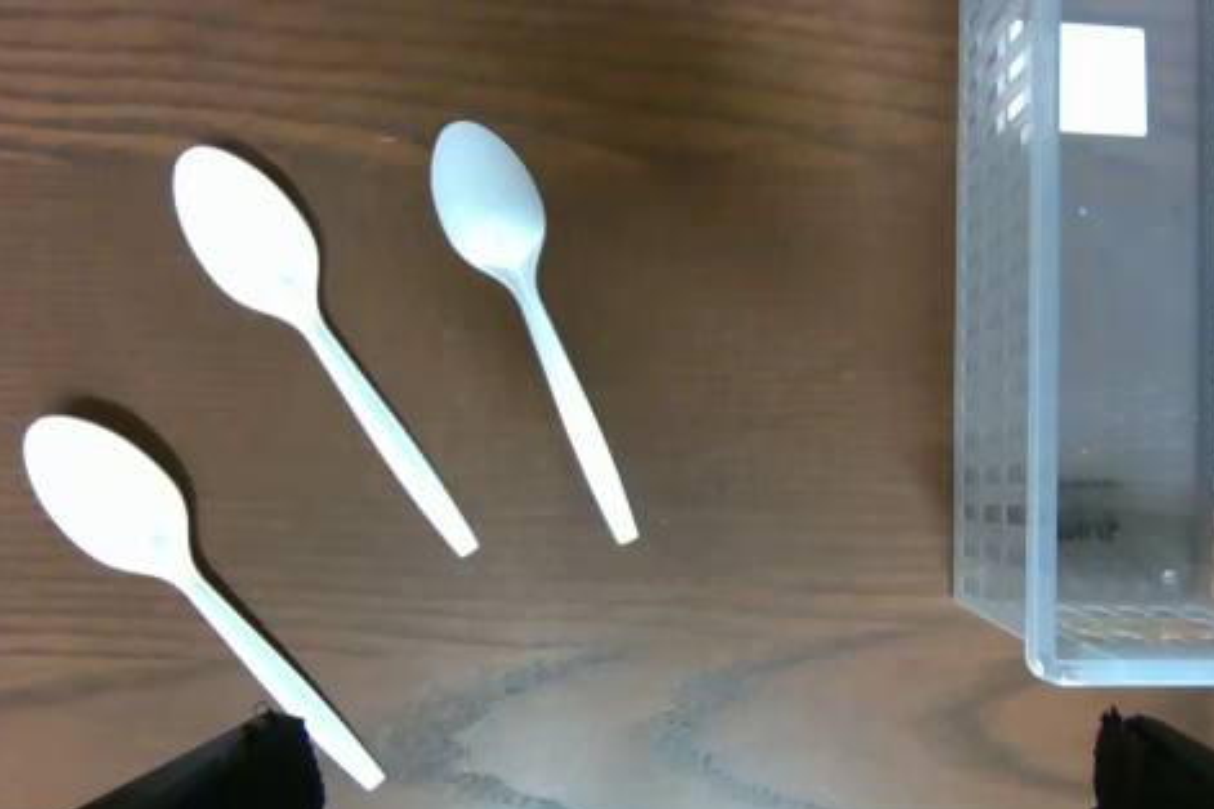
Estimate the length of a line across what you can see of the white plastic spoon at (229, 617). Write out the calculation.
Actual size ≈ 16.8 cm
Endpoints: (34, 423), (381, 769)
Apparent size = √((381 - 34)² + (769 - 423)²) = 490 px
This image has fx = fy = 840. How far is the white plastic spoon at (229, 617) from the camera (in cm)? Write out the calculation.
Distance = focal length × actual size / apparent size = 840 × 16.8 / 490 = 28.8 cm
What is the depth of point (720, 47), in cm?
32.1
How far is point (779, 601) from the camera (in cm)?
31.7
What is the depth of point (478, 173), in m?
0.306
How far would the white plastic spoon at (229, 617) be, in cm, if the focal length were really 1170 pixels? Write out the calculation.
Distance = focal length × actual size / apparent size = 1170 × 16.8 / 490 = 40.1 cm
